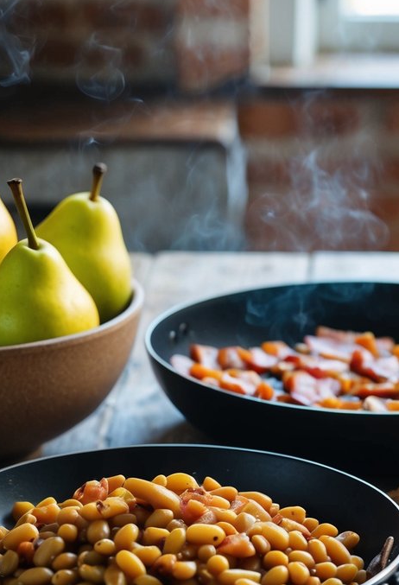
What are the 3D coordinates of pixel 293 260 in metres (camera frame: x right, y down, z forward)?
(0.14, -0.05, 1.82)

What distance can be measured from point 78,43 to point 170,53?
0.76 feet

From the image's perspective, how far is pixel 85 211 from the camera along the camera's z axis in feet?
3.78

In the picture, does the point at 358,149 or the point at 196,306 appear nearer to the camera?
the point at 196,306

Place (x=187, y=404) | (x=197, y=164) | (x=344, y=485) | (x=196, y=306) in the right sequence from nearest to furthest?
(x=344, y=485), (x=187, y=404), (x=196, y=306), (x=197, y=164)

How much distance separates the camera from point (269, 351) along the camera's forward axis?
1.30m

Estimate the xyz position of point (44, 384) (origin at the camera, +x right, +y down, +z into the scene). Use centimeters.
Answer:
(-13, 8, 105)

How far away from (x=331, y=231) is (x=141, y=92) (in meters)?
0.57

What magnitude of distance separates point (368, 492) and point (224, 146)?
1.66 meters

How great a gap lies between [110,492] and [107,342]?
0.25m

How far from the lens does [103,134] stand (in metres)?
2.51

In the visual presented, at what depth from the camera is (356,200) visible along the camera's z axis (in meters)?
2.85

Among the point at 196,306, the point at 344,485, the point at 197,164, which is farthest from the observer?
the point at 197,164

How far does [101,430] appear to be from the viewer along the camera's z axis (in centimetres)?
122

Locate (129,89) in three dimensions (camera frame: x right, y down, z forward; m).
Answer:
(-0.17, -0.49, 2.88)

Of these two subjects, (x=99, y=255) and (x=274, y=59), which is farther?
(x=274, y=59)

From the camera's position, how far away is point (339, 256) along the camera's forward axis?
6.01 ft

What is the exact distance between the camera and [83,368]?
1.07 meters

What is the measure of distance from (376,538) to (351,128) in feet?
6.58

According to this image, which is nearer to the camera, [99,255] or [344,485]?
[344,485]

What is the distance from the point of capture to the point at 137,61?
9.59 ft

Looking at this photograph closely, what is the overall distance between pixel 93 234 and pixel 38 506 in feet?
1.18

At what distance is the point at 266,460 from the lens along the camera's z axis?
0.94 metres
